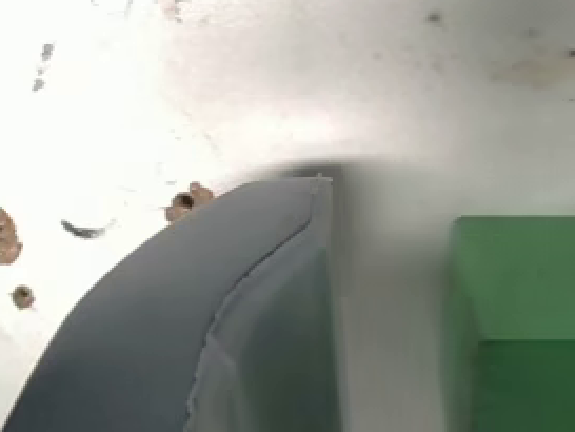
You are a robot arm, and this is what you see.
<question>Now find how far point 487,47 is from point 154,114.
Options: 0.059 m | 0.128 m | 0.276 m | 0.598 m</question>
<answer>0.059 m</answer>
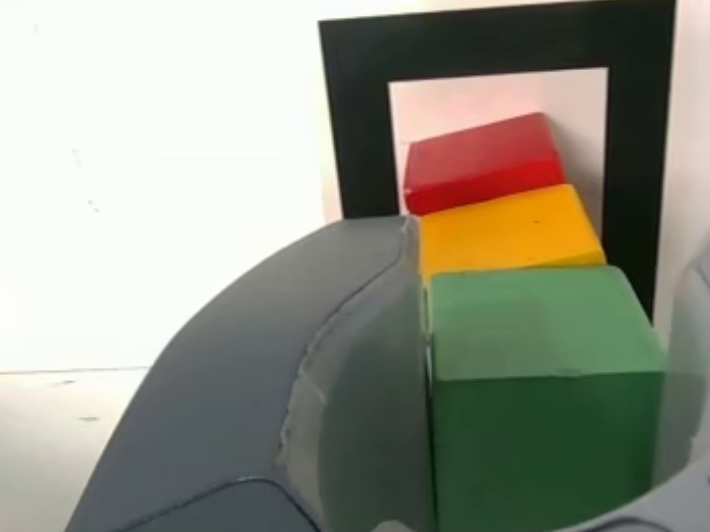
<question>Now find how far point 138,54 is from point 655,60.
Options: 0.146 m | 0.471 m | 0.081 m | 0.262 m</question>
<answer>0.146 m</answer>
